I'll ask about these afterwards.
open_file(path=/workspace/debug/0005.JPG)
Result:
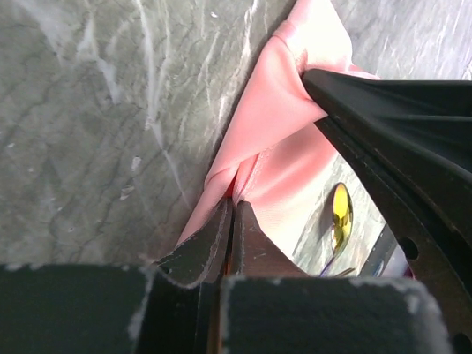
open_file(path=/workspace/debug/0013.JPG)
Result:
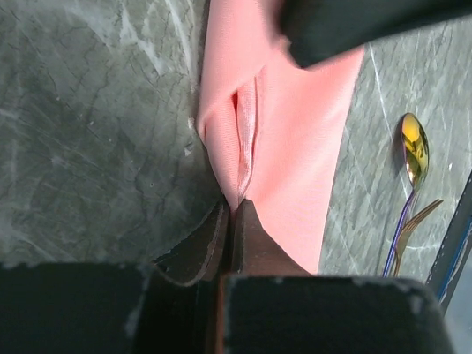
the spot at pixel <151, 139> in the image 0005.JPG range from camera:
4.5 in
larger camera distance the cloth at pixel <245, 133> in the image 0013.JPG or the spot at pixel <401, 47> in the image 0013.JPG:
the spot at pixel <401, 47> in the image 0013.JPG
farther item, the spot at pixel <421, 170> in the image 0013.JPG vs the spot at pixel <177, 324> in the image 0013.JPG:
the spot at pixel <421, 170> in the image 0013.JPG
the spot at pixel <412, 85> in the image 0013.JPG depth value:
9.4 in
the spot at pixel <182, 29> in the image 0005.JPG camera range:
4.3 in
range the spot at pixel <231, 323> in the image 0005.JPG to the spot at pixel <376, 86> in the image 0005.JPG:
5.3 in
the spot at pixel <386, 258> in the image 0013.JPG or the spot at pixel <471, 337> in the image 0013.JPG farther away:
the spot at pixel <471, 337> in the image 0013.JPG
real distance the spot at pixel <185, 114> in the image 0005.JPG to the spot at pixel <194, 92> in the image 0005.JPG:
0.3 in
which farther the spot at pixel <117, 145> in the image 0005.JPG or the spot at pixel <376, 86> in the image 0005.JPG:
the spot at pixel <376, 86> in the image 0005.JPG
